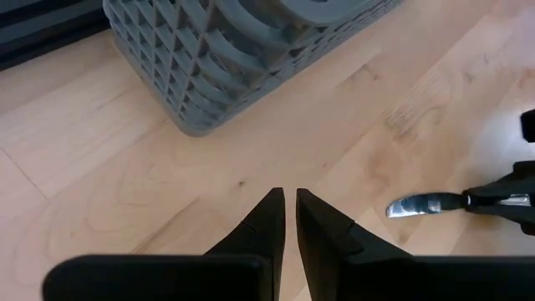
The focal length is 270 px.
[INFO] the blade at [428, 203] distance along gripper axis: 11.4 cm.
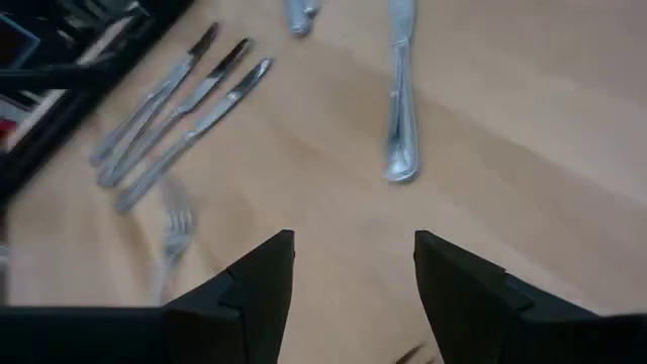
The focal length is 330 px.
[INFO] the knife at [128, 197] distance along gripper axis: 19.8 cm.
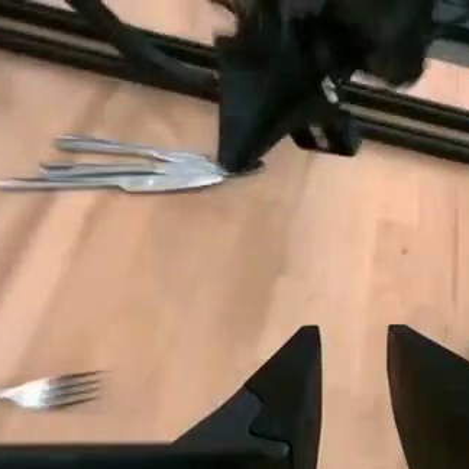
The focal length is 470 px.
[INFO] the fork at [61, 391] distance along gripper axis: 22.1 cm.
